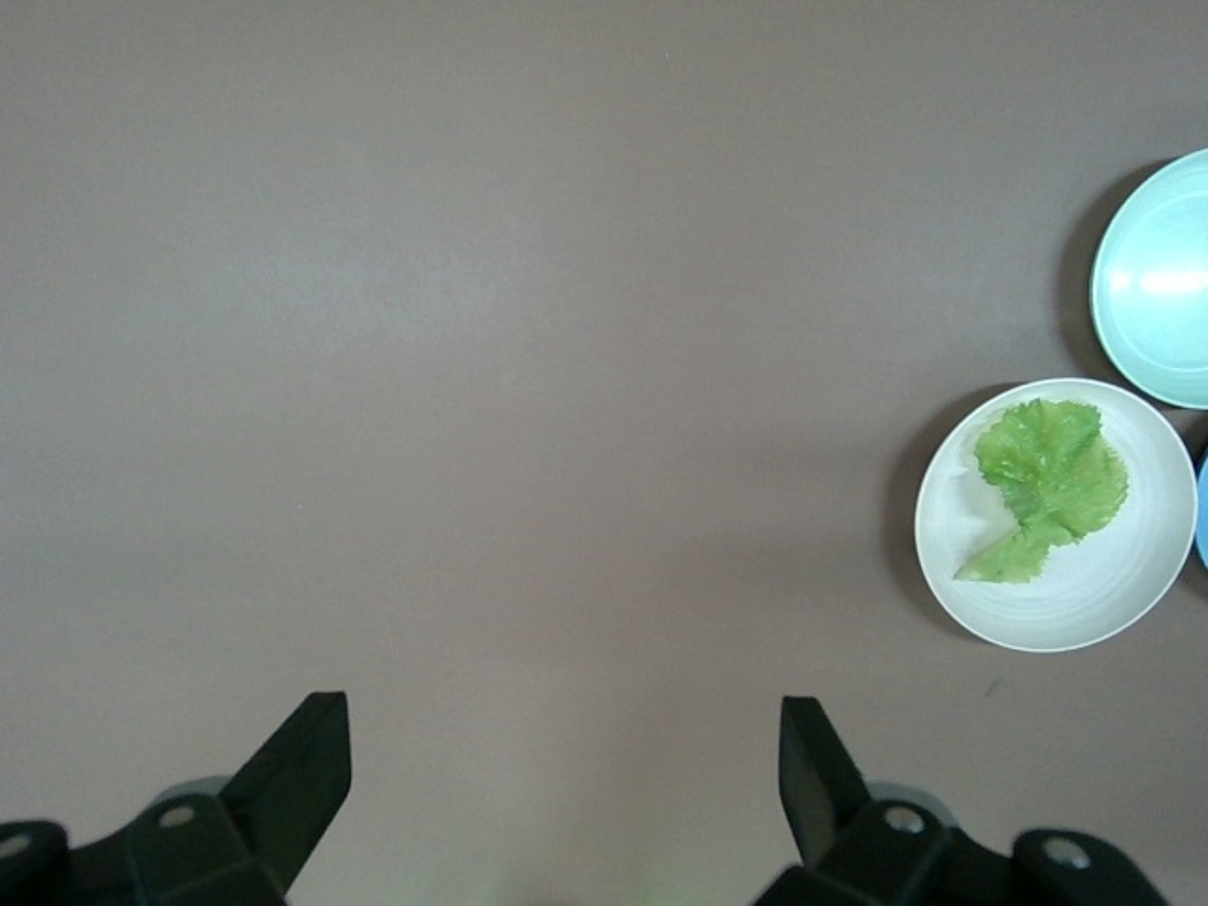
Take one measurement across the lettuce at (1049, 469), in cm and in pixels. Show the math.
Real size ≈ 13.6 cm
Endpoints: (1040, 569), (1056, 404)
Apparent size = √((1056 − 1040)² + (569 − 404)²) = 166 px
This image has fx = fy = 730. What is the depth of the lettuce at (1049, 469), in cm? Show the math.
Distance = focal length × real size ÷ apparent size = 730 × 13.6 ÷ 166 = 59.8 cm
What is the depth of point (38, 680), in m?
0.634
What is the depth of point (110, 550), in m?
0.617
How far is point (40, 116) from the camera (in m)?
0.568
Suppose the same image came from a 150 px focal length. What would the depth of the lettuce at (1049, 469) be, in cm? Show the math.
Distance = focal length × real size ÷ apparent size = 150 × 13.6 ÷ 166 = 12.3 cm
